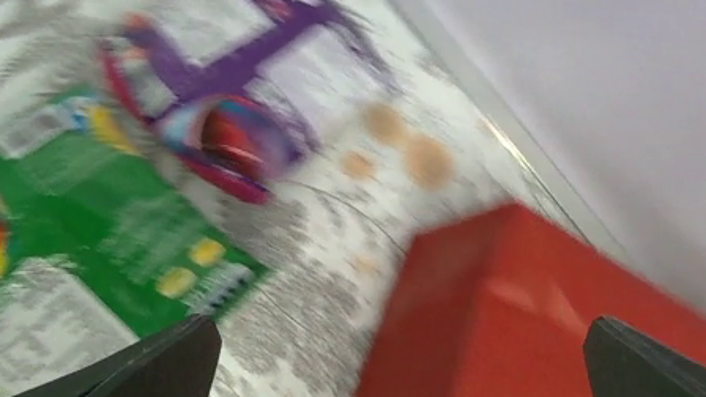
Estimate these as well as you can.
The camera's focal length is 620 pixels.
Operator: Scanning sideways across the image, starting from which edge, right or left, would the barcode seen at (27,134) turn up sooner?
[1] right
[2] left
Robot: [2]
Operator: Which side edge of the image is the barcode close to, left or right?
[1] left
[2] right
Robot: [1]
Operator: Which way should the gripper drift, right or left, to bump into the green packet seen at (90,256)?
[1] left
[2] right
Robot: [1]
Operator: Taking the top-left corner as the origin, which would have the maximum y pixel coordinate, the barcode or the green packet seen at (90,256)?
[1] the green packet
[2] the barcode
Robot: [1]
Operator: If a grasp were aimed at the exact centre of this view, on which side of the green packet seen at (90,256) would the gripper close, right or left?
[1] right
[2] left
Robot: [1]
